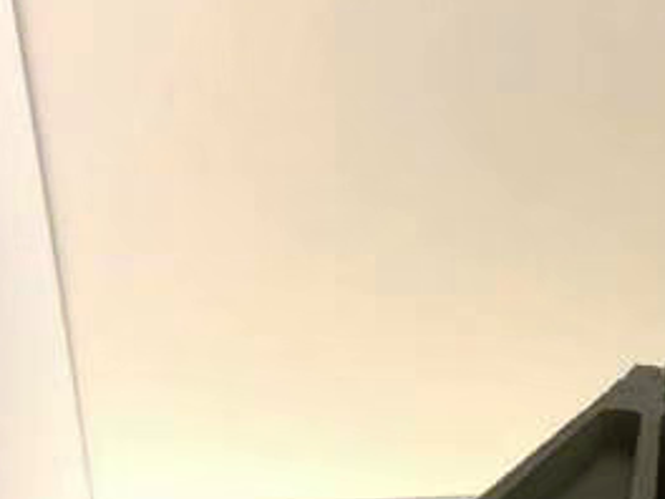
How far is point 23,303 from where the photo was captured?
0.72 meters

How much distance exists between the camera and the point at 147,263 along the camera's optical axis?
0.75 m

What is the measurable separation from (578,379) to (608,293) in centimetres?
6.8

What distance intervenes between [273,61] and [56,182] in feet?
0.52

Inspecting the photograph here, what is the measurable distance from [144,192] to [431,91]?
19.3cm

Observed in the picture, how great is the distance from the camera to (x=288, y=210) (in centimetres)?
72.4

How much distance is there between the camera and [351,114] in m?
0.69

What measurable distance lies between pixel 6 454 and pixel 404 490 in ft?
0.85

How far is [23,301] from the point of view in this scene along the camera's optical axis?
2.363 feet

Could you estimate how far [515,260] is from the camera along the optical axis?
0.72 m

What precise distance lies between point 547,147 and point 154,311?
0.917 ft

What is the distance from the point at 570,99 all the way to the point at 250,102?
0.20 meters

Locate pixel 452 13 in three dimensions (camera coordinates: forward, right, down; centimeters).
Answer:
(66.2, 7.3, -14.4)

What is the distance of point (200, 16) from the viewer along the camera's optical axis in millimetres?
685

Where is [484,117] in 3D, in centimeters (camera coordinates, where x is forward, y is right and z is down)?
(68.4, 9.6, -8.4)

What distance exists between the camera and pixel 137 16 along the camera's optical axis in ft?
2.26

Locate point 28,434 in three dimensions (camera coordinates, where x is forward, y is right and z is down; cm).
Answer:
(72.8, -17.8, 11.2)

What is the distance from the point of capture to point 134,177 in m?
0.73
